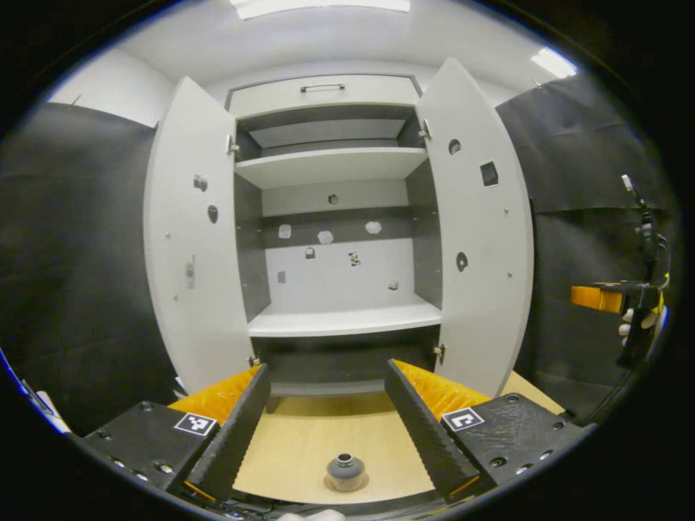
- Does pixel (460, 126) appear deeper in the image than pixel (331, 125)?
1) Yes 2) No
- 2
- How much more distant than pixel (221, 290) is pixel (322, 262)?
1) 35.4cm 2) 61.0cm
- 1
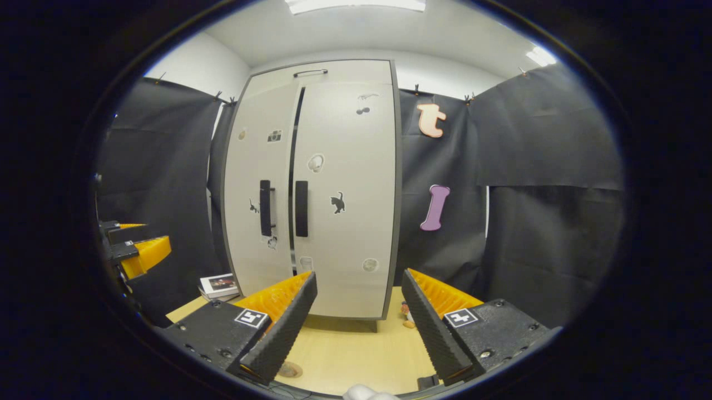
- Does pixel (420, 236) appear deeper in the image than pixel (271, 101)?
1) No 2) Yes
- 2
